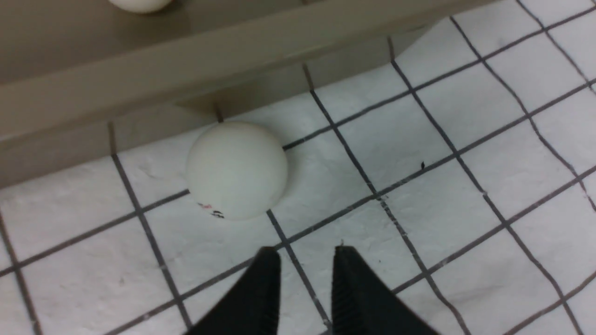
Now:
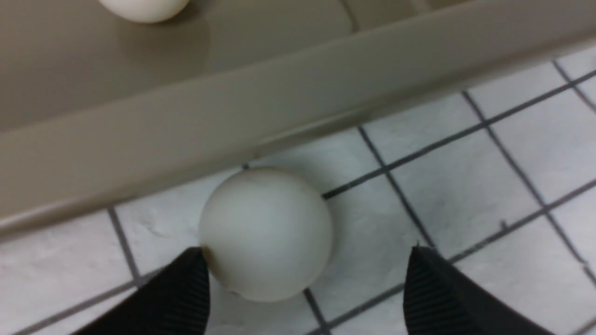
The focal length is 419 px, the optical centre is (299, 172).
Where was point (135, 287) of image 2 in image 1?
[136, 216]
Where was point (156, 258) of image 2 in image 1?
[153, 195]
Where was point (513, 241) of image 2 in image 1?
[431, 178]
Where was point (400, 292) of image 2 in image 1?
[344, 216]
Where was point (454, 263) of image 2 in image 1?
[385, 195]
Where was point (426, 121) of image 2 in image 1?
[364, 88]
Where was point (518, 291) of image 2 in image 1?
[433, 214]
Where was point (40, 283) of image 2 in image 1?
[62, 214]
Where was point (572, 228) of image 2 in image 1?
[477, 168]
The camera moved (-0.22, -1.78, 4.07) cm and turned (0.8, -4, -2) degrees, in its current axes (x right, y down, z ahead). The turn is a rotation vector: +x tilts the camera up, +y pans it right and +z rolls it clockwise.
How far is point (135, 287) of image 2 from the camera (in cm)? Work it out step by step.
Match in image 1: (136, 216)
Lens distortion: small
Corrected for the turn = (136, 216) rotated by (-0.8, 4, 2) degrees = (167, 216)
Shift in y = 216 - 287 = -71 px
Pixels from centre = 216 - 172 = 44 px
Depth = (focal length × move down - pixels from centre × move ahead) / shift = (419 × (-1.78) - 44 × 4.07) / (-71) = (-745.82 - 179.08) / (-71) = -924.9 / (-71) = 13.0 cm
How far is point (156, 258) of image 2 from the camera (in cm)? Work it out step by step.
Match in image 1: (153, 195)
Lens distortion: small
Corrected for the turn = (153, 195) rotated by (-0.8, 4, 2) degrees = (184, 196)
Shift in y = 196 - 258 = -62 px
Pixels from centre = 196 - 172 = 24 px
Depth = (focal length × move down - pixels from centre × move ahead) / shift = (419 × (-1.78) - 24 × 4.07) / (-62) = (-745.82 - 97.68) / (-62) = -843.5 / (-62) = 13.6 cm
